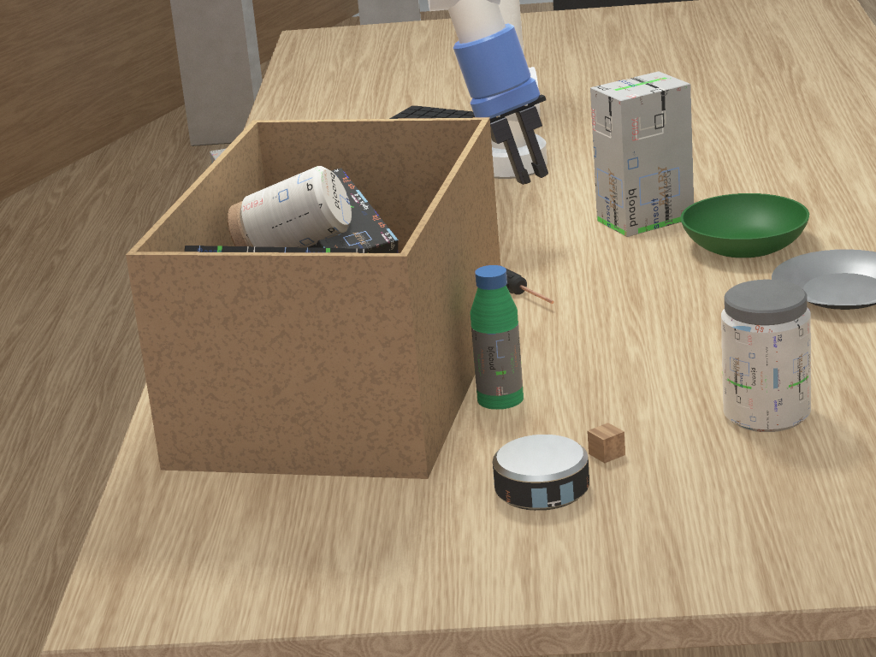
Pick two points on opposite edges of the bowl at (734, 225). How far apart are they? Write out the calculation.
Physical size ≈ 14.3 cm
Edge pixels: (683, 225), (805, 225)
Size in pixels = 805 - 683 = 122 px
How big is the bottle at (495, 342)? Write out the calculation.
Physical size ≈ 14.3 cm
Edge pixels: (490, 265), (500, 409)
Size in pixels = √((500 - 490)² + (409 - 265)²) = 144 px
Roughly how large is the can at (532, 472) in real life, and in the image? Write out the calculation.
Physical size ≈ 8.4 cm
Edge pixels: (494, 472), (588, 472)
Size in pixels = 588 - 494 = 94 px
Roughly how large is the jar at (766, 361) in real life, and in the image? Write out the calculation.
Physical size ≈ 14.0 cm
Edge pixels: (766, 280), (766, 431)
Size in pixels = 431 - 280 = 151 px
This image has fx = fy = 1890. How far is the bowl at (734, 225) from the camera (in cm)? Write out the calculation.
Depth = focal length × physical size / size in pixels = 1890 × 14.3 / 122 = 221.5 cm
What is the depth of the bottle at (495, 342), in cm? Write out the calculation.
Depth = focal length × physical size / size in pixels = 1890 × 14.3 / 144 = 187.7 cm
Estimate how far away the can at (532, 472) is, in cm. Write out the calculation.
Depth = focal length × physical size / size in pixels = 1890 × 8.4 / 94 = 168.9 cm
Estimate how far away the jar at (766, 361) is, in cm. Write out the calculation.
Depth = focal length × physical size / size in pixels = 1890 × 14.0 / 151 = 175.2 cm
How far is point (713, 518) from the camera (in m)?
1.620
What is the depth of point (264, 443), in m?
1.749
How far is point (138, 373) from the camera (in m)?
3.990
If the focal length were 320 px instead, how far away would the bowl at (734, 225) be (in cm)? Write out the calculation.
Depth = focal length × physical size / size in pixels = 320 × 14.3 / 122 = 37.5 cm
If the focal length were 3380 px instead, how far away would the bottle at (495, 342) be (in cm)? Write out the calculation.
Depth = focal length × physical size / size in pixels = 3380 × 14.3 / 144 = 335.7 cm
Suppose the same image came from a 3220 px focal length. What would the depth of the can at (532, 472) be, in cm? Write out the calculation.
Depth = focal length × physical size / size in pixels = 3220 × 8.4 / 94 = 287.7 cm
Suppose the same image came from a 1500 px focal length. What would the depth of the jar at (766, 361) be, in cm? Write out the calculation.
Depth = focal length × physical size / size in pixels = 1500 × 14.0 / 151 = 139.1 cm
